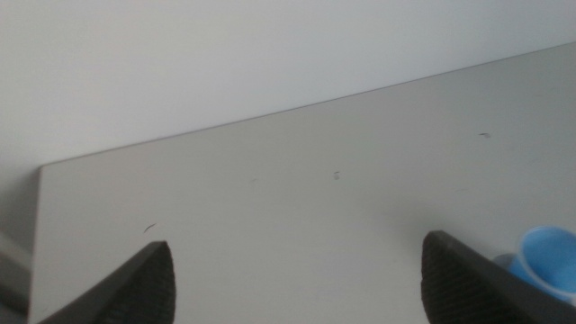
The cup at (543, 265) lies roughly 41.2 cm from the fingertips.
